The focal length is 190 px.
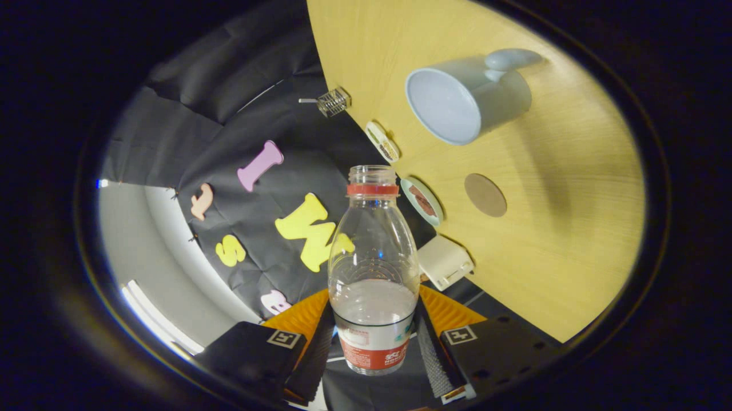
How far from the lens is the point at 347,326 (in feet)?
0.32

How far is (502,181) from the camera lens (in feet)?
0.74

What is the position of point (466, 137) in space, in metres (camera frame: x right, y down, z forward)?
(0.063, -0.058, 0.104)

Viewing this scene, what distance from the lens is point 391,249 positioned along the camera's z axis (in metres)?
0.10

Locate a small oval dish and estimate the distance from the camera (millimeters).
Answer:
(382, 141), 567 millimeters

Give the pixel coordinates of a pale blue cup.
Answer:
(466, 96)

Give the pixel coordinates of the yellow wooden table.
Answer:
(572, 228)

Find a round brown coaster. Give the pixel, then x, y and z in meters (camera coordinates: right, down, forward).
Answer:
[484,195], at (0.205, -0.036, 0.296)

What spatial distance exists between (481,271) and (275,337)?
0.66 m

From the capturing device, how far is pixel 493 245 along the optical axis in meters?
0.38

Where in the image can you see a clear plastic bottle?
(373,274)

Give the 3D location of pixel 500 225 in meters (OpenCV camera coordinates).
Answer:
(0.251, 0.029, 0.304)

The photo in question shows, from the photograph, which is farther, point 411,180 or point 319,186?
point 319,186

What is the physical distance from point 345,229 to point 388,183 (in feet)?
0.12

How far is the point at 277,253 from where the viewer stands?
2.831 ft

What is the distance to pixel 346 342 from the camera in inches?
3.98

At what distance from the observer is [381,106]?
40.2cm

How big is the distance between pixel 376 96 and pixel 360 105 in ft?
0.51

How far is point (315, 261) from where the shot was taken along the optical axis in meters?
0.86

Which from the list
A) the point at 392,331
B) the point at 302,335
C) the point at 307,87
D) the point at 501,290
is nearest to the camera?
the point at 302,335

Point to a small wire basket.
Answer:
(334,103)

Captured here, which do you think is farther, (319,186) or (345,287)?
(319,186)

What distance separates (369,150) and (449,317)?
775 millimetres
